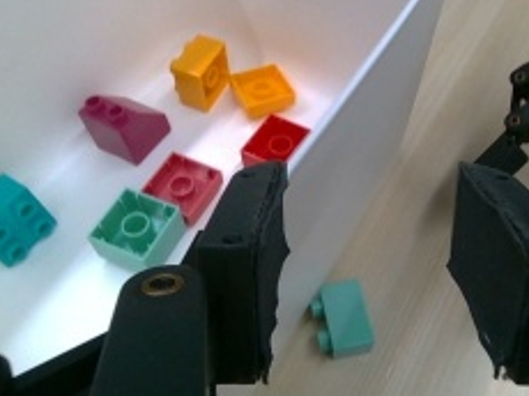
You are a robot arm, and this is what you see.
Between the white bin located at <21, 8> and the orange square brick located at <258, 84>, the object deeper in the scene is the orange square brick.
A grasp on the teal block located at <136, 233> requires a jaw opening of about 3.5 centimeters.
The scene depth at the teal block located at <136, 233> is 24.7 centimeters.
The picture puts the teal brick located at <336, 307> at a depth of 23.1 centimeters.
